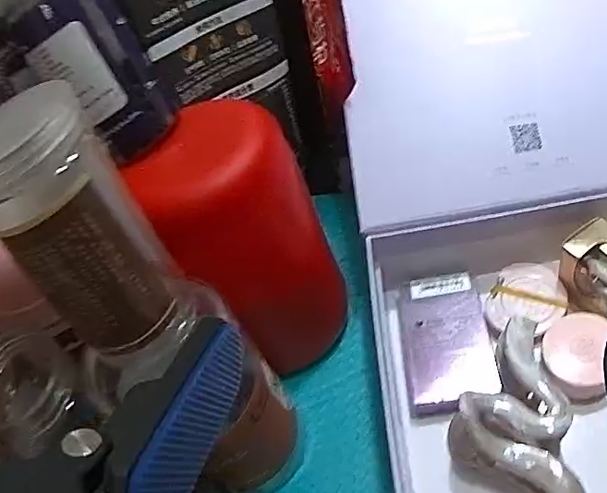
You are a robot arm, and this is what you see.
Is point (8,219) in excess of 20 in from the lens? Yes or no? No
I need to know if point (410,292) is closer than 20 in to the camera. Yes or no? Yes
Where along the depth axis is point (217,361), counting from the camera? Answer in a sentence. It's about 4.4 in away.
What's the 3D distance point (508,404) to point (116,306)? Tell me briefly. Estimated: 7.5 in.
